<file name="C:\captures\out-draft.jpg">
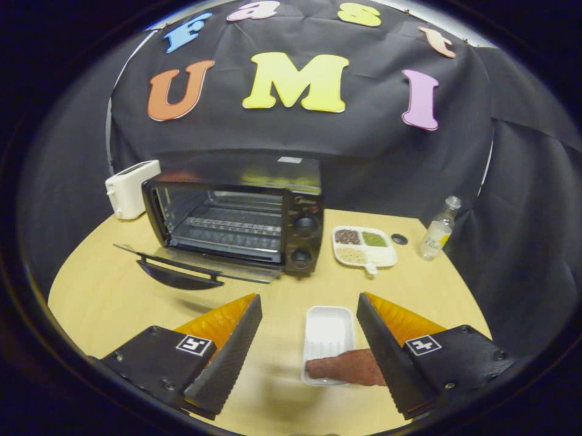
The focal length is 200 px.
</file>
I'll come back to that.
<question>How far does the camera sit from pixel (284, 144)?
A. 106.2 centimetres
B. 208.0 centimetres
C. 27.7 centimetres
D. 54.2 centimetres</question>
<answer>D</answer>
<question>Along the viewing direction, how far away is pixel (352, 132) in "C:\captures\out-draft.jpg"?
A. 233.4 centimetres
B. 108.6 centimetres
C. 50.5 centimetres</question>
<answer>C</answer>
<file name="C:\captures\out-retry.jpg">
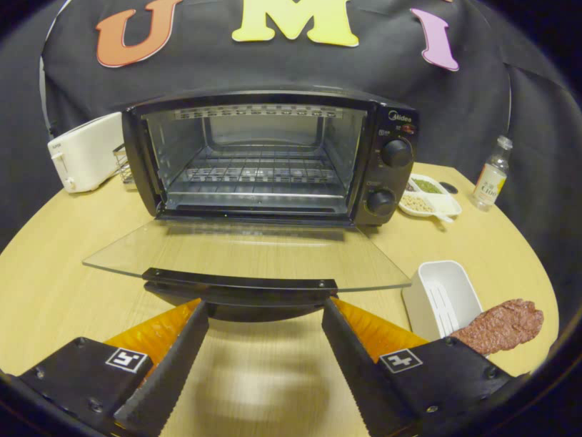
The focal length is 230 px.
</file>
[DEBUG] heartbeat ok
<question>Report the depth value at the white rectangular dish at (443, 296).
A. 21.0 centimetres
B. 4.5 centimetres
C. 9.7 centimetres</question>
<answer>A</answer>
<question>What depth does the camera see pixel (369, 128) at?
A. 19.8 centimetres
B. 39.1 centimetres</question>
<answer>A</answer>
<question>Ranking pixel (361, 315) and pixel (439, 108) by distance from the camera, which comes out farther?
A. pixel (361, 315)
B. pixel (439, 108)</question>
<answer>B</answer>
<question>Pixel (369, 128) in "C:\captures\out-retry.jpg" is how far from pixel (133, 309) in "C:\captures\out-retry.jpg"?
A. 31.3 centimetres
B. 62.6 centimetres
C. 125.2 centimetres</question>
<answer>A</answer>
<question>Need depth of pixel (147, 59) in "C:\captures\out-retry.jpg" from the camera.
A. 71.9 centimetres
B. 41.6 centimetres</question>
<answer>B</answer>
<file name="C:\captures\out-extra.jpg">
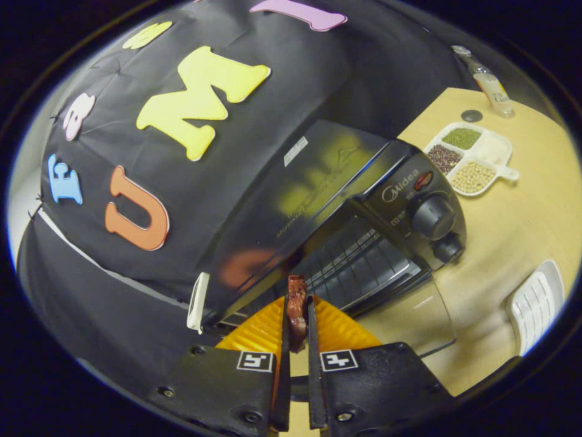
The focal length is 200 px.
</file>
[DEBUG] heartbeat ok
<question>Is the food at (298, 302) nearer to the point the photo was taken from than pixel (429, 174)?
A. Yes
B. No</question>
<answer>B</answer>
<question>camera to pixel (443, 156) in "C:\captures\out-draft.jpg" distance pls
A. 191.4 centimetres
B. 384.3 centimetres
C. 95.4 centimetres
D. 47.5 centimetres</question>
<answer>D</answer>
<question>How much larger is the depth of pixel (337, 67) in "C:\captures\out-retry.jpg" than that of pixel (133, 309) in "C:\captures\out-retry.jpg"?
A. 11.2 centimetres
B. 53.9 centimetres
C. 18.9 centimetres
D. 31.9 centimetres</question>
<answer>D</answer>
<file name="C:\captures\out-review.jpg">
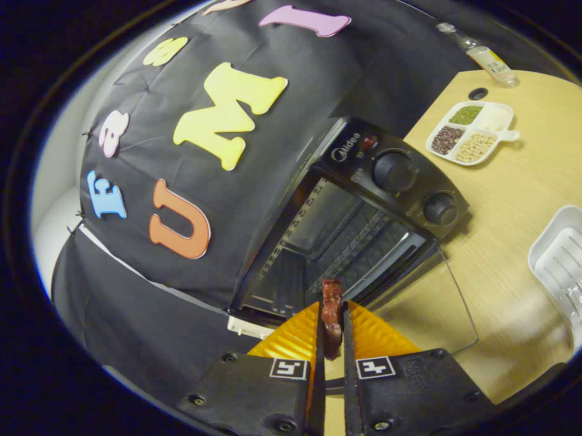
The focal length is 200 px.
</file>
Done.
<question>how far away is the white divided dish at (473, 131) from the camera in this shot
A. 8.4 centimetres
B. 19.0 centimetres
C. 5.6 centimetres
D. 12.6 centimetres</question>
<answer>B</answer>
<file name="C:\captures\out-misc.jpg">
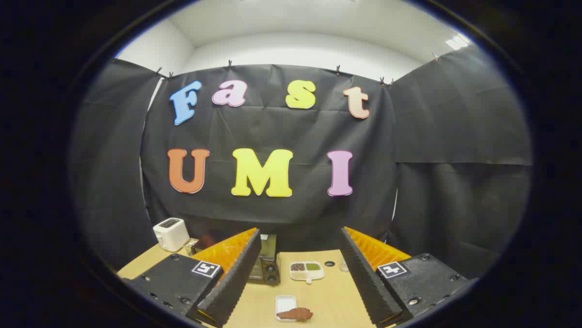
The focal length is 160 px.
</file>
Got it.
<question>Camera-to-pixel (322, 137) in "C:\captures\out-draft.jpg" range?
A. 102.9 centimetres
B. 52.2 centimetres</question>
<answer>B</answer>
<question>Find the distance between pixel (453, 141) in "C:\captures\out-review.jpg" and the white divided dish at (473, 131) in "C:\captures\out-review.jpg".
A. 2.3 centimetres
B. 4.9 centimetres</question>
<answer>B</answer>
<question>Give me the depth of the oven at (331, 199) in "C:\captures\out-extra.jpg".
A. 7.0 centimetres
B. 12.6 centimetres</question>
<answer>B</answer>
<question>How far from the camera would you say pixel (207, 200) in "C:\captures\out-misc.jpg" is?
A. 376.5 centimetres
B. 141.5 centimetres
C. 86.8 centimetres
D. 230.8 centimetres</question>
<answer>C</answer>
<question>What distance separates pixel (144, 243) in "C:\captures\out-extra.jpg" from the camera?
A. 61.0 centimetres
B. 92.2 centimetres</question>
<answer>A</answer>
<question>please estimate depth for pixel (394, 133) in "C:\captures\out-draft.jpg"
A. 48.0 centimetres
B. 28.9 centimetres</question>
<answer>A</answer>
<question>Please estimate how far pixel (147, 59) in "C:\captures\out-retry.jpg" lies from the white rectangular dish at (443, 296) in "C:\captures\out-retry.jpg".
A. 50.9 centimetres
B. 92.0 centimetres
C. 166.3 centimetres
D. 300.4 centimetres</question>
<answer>B</answer>
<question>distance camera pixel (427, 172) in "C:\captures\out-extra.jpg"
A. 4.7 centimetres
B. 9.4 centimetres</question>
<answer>B</answer>
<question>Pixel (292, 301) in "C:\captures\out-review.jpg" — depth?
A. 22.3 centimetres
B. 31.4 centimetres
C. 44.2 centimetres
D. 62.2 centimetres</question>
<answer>B</answer>
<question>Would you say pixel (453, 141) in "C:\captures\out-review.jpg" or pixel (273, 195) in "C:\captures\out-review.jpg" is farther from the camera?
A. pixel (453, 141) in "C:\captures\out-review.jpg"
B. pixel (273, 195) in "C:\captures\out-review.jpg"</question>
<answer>B</answer>
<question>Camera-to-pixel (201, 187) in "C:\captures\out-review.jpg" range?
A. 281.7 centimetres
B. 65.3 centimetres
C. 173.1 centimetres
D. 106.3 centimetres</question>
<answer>B</answer>
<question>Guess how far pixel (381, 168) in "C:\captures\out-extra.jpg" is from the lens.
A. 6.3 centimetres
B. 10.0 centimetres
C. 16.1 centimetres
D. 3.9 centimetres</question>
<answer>B</answer>
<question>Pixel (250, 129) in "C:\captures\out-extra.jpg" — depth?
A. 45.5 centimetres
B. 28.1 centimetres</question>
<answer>A</answer>
